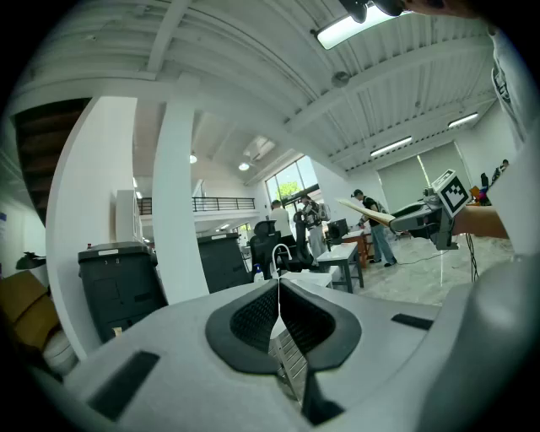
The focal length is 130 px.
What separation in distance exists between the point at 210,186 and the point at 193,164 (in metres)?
1.379

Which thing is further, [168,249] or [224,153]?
[224,153]

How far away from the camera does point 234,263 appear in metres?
1.072

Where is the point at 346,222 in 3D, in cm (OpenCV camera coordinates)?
(279.9, 24.0, 448.9)

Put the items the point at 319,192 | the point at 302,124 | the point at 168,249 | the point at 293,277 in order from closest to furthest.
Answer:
the point at 168,249, the point at 293,277, the point at 302,124, the point at 319,192

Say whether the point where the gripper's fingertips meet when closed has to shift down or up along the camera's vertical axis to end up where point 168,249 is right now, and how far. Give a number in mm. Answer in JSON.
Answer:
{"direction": "down", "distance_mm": 108}

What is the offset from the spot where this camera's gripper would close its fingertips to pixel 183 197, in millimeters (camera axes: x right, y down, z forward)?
(-499, -153, 503)

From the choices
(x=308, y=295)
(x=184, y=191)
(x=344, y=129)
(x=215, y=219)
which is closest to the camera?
(x=308, y=295)

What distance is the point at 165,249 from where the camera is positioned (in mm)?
498

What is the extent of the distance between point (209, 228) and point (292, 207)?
438.7 cm

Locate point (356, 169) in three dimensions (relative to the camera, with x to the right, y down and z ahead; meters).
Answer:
(3.240, -1.829, 4.289)

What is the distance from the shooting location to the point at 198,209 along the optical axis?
5862 mm

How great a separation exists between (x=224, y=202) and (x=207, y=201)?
0.923 m

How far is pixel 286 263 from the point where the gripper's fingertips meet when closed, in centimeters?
174.2

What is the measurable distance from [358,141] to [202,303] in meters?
3.858

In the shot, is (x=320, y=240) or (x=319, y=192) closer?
(x=320, y=240)

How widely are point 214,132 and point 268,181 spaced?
3.809m

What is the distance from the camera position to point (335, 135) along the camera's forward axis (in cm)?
232.7

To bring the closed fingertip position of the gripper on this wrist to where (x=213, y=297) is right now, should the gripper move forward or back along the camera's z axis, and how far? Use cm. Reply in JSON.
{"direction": "back", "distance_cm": 3.9}

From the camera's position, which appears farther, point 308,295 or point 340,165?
point 340,165

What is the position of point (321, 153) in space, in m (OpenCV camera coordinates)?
(1.165, -1.536, 2.816)

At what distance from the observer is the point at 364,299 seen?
6.0 centimetres

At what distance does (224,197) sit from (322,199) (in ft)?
16.416

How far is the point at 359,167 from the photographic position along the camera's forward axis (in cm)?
418.8

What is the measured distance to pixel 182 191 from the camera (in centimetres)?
61.5

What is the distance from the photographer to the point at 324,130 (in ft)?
7.058

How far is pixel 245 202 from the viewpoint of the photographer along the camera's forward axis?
762.8 cm
